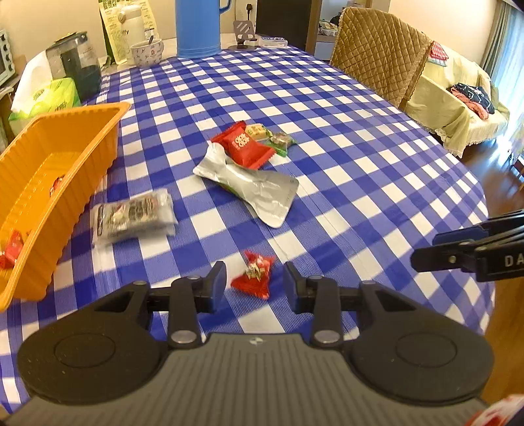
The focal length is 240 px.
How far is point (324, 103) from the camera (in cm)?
41.0
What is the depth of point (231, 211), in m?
0.242
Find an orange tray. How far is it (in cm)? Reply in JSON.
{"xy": [73, 142], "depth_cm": 28.2}
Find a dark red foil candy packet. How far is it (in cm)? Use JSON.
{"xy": [253, 281], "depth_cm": 18.5}
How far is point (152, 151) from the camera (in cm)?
29.7
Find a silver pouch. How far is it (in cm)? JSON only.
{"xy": [270, 193], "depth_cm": 24.0}
